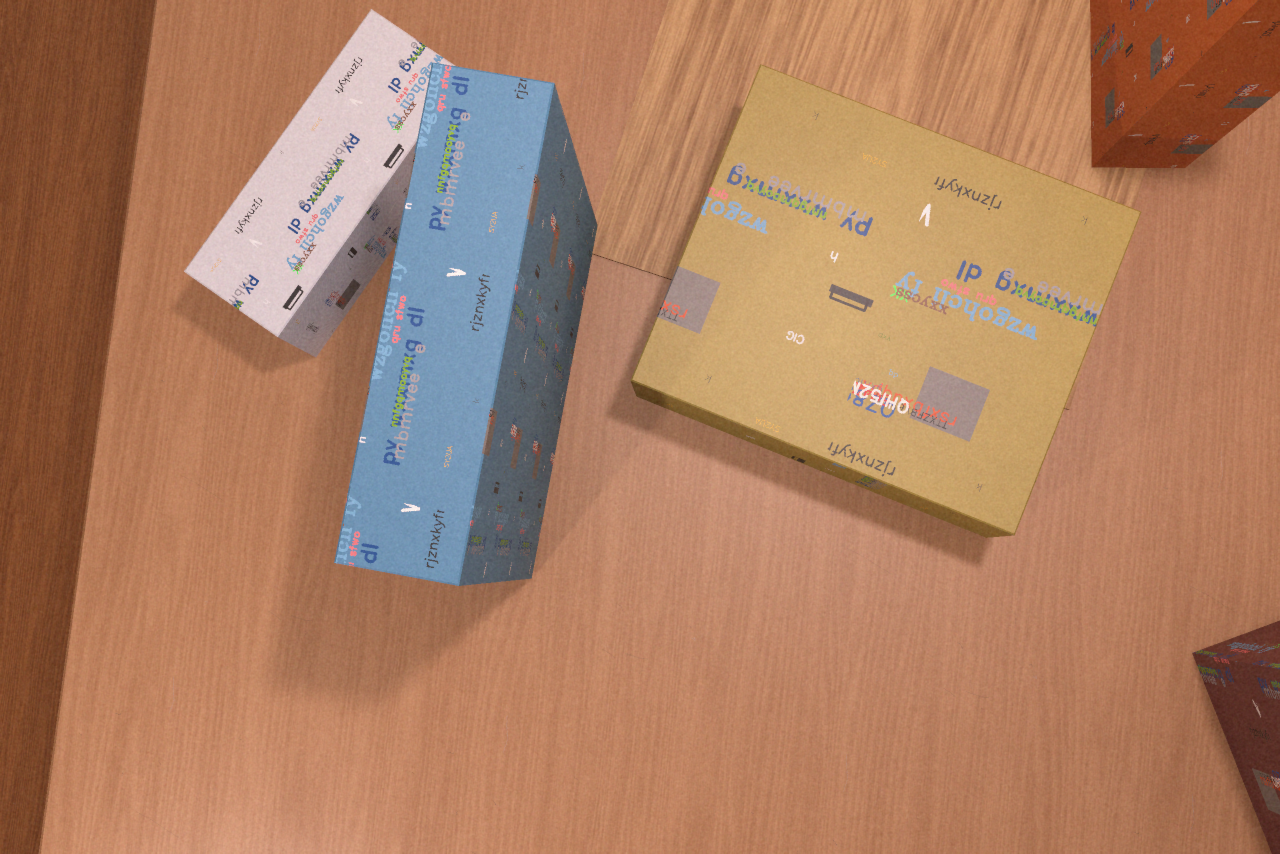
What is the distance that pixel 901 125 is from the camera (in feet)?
2.85

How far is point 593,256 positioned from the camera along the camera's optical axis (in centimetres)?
95.8

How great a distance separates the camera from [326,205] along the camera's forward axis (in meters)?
0.88

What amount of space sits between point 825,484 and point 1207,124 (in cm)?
28.3

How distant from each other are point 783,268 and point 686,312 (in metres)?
0.06

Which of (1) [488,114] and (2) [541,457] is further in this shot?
(2) [541,457]

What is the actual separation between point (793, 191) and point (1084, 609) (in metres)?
0.29

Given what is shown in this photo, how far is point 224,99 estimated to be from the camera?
3.196 ft

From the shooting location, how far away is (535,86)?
671 millimetres

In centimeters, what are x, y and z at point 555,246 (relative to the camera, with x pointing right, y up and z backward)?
(-4.0, 8.5, -77.3)

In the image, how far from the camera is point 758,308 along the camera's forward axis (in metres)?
0.86

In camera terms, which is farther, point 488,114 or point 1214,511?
point 1214,511

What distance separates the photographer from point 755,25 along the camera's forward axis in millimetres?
963

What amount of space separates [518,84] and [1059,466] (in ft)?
1.40

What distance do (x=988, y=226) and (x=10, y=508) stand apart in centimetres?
131.4

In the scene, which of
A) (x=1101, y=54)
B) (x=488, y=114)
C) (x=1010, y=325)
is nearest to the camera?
(x=488, y=114)

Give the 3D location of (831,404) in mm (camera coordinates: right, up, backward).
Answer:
(100, 12, -858)

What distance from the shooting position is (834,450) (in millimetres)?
856

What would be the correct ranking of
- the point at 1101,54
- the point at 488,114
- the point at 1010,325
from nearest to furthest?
1. the point at 488,114
2. the point at 1010,325
3. the point at 1101,54

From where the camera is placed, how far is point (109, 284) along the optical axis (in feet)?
6.01

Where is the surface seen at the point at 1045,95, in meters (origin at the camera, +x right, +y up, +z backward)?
(0.237, 0.193, -0.954)

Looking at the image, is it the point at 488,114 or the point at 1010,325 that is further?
the point at 1010,325

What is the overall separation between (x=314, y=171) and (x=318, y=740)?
1.063 ft
